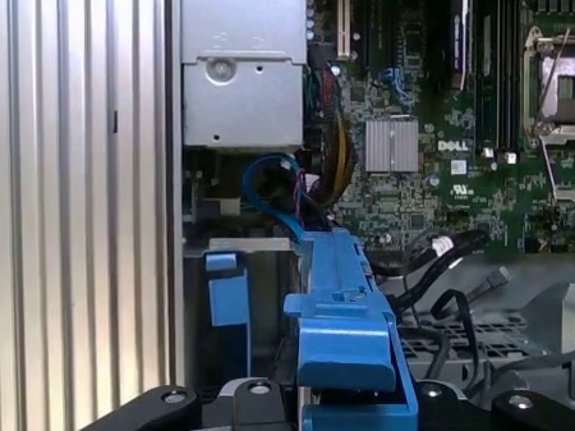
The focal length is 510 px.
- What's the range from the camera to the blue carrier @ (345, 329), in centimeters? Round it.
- 11 centimeters.
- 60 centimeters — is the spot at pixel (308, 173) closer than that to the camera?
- Yes.
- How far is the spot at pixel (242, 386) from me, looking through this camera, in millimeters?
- 116 millimeters.
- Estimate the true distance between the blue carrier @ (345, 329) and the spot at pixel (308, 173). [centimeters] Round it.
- 28 centimeters.
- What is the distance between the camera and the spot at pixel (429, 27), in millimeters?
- 397 millimeters.
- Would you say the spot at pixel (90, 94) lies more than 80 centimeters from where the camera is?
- No.
